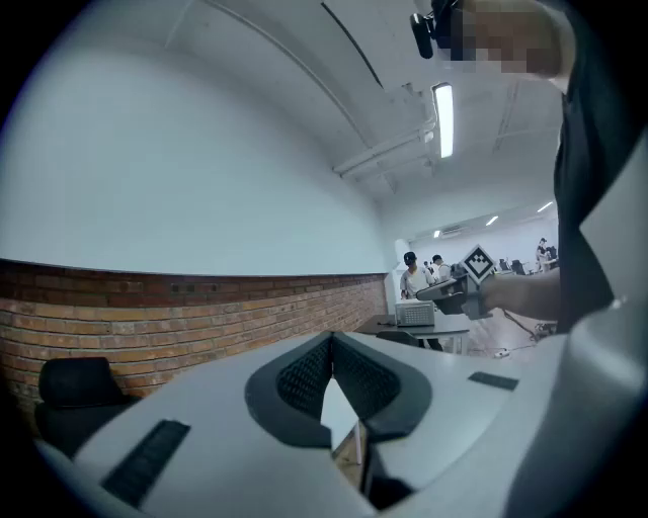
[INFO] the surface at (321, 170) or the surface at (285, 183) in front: The surface at (285, 183)
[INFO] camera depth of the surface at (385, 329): 157 centimeters
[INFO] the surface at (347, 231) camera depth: 177 centimeters
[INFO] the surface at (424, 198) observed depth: 268 centimeters
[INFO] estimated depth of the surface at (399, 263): 305 centimeters
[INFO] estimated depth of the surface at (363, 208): 245 centimeters
